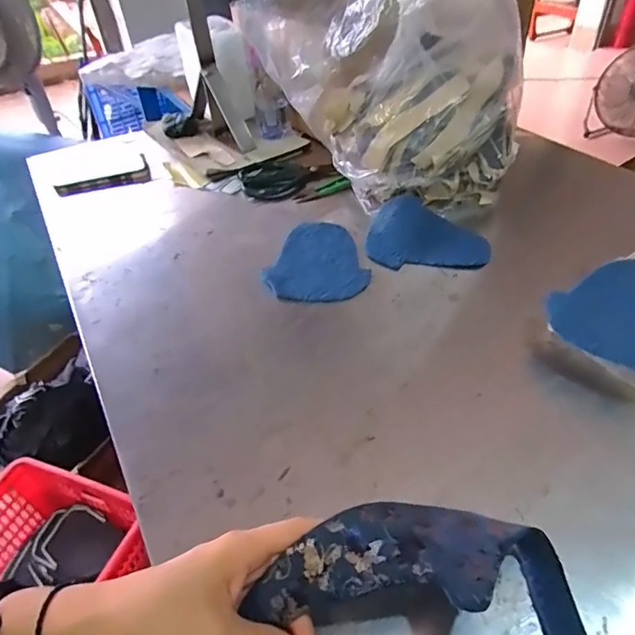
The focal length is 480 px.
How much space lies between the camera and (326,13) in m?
0.715

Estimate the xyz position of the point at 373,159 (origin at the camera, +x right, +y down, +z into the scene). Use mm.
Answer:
(78, -223, 664)

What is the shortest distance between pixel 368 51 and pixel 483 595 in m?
0.657

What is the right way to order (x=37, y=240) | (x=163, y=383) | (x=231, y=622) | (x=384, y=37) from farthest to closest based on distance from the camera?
(x=37, y=240), (x=384, y=37), (x=163, y=383), (x=231, y=622)

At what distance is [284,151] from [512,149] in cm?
39.7

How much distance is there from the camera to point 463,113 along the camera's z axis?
25.41 inches

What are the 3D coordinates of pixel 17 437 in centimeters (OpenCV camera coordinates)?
(-75.9, 30.2, 123.3)

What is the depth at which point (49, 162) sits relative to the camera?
86.4 centimetres

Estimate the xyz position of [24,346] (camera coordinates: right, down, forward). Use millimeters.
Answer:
(-1013, 97, 1679)

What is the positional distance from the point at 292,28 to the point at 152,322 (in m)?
0.537

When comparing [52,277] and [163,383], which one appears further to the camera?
[52,277]

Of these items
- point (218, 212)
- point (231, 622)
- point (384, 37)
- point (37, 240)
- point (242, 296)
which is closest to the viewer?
point (231, 622)

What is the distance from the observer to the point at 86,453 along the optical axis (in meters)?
1.232

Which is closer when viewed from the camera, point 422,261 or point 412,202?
point 422,261

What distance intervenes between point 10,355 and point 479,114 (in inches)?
66.71

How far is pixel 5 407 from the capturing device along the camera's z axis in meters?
1.311

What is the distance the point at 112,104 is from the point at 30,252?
839mm

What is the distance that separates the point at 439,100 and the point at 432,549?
0.567 m

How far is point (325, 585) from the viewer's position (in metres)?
0.290

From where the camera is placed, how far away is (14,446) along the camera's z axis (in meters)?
1.221

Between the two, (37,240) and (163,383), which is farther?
(37,240)

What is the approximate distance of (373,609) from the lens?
0.316 m

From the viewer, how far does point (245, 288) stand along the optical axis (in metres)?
0.570
